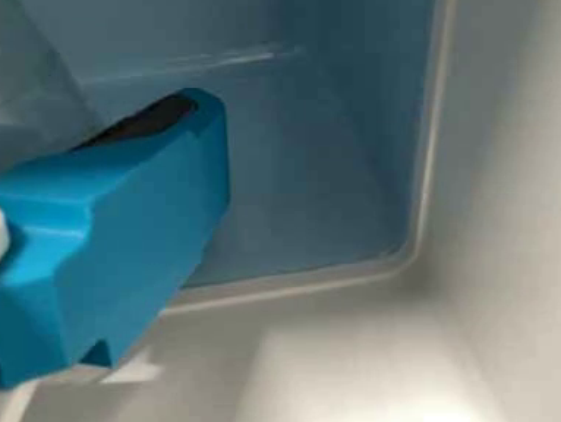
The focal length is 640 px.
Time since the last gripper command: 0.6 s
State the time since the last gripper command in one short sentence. The last gripper command was 0.6 s ago.
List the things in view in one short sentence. A blue gripper finger with a dark pad and a container with a pale rim and whitish surfaces around it are in view.
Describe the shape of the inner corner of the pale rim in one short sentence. The corner of the rim is rounded.
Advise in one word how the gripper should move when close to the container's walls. Slowly
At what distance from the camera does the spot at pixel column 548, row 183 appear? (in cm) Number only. 11.2
